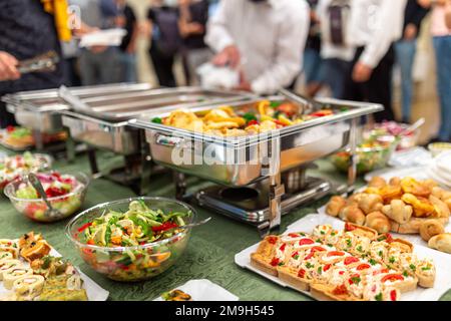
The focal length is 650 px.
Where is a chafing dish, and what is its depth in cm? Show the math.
Position in the image: (255, 150)
Edges: (152, 156), (355, 140)
Span in pixels = sqrt((355 - 152)^2 + (156 - 140)^2) = 204 px
Actual span ≈ 44.1 cm
Depth = focal length * actual span / span in pixels = 650 * 44.1 / 204 = 140.5 cm
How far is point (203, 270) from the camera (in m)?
1.318
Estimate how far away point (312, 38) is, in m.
4.010
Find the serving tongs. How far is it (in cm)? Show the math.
Position in the image: (303, 101)
Edges: (279, 90), (320, 109)
Span in pixels = sqrt((320 - 279)^2 + (109 - 90)^2) = 45 px
Actual span ≈ 11.8 cm
Depth = focal length * actual span / span in pixels = 650 * 11.8 / 45 = 170.4 cm
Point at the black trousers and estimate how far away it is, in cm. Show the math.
Position in the image: (374, 85)
Edges: (363, 48), (375, 119)
Span in pixels = sqrt((375 - 363)^2 + (119 - 48)^2) = 72 px
Actual span ≈ 35.0 cm
Depth = focal length * actual span / span in pixels = 650 * 35.0 / 72 = 316.0 cm
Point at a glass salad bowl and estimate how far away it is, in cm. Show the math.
Position in the image: (132, 237)
Edges: (73, 243), (189, 230)
Span in pixels = sqrt((189 - 73)^2 + (243 - 230)^2) = 117 px
Actual span ≈ 22.8 cm
Depth = focal length * actual span / span in pixels = 650 * 22.8 / 117 = 126.7 cm
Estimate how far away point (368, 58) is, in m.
2.861
